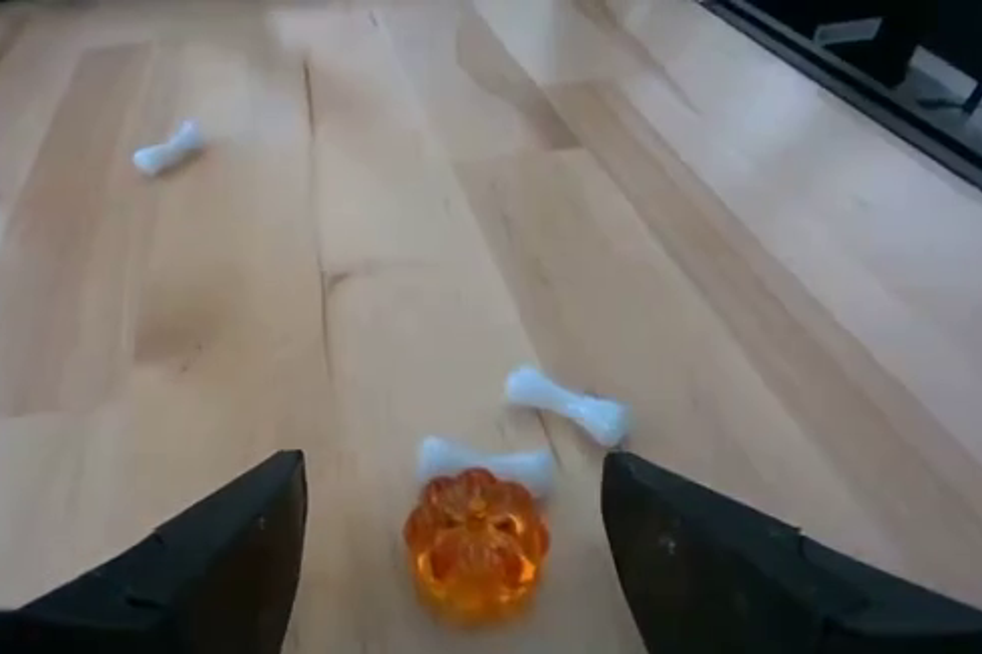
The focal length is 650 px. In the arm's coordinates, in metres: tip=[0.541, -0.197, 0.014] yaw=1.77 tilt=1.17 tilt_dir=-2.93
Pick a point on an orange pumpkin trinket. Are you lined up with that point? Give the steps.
Orange pumpkin trinket: at (476, 542)
Going straight down, the gripper lands at: (456, 487)
Error right in the image ≈ 0.003 m
Error up in the image ≈ -0.010 m
Image right, in the arm's axes = (cos(yaw), sin(yaw)) = (cos(1.77), sin(1.77)) = (-0.198, 0.980)
Image up, in the arm's axes = (-sin(yaw), cos(yaw)) = (-0.980, -0.198)
Move = error right × image right + error up × image up = 0.003 × (-0.198, 0.980) + (-0.010) × (-0.980, -0.198) = (0.009, 0.005) m
Goal = tip + move = (0.541, -0.197) + (0.009, 0.005) = (0.550, -0.192) m
Distance to move = √(0.009² + 0.005²) = 0.010 m
Lined up (within 0.02 m)? 0.010 < 0.02, so yes
